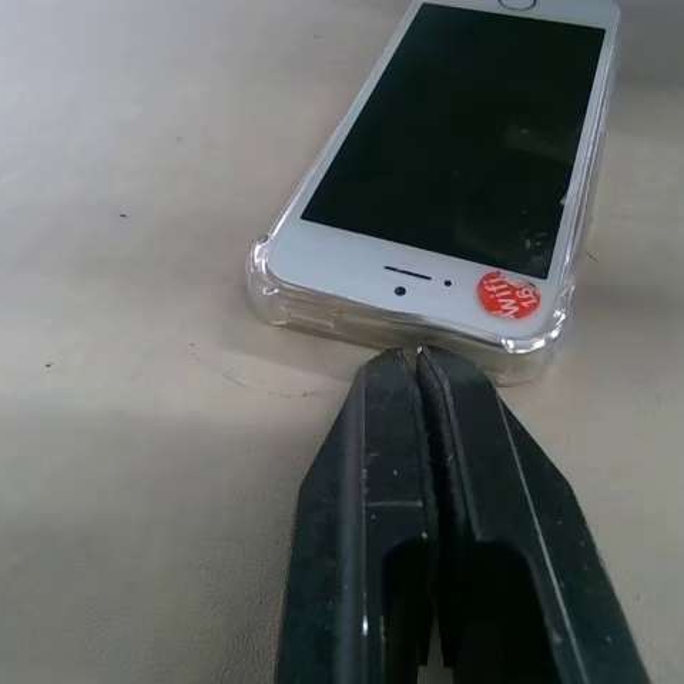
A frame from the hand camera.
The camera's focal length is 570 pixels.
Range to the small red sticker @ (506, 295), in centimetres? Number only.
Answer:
9.9
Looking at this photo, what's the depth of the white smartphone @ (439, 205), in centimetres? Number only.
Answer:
11.2
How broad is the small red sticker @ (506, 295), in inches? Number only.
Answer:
0.4
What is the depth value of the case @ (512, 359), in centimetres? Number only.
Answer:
9.5
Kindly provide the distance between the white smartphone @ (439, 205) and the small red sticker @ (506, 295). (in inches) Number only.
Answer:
1.0
